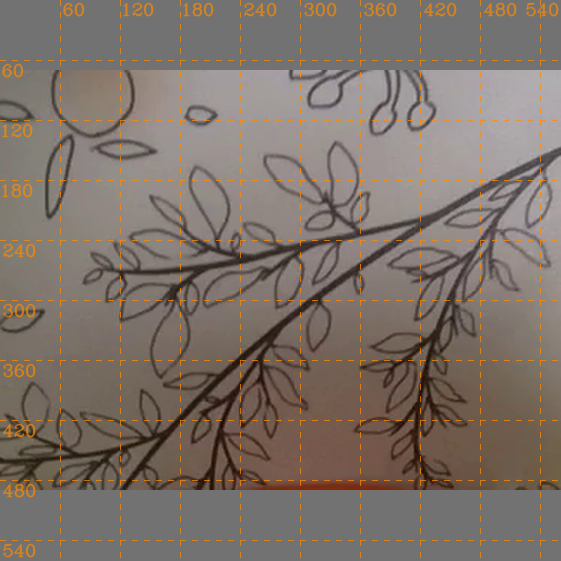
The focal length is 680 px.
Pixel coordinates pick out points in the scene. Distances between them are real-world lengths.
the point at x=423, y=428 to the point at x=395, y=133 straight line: 3.6 cm
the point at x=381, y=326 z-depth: 8.1 cm
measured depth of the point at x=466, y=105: 7.5 cm
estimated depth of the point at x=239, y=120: 7.5 cm
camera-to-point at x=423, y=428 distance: 8.4 cm
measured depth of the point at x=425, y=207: 7.7 cm
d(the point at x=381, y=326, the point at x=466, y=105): 2.7 cm
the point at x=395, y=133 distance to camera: 7.5 cm
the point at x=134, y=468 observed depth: 8.5 cm
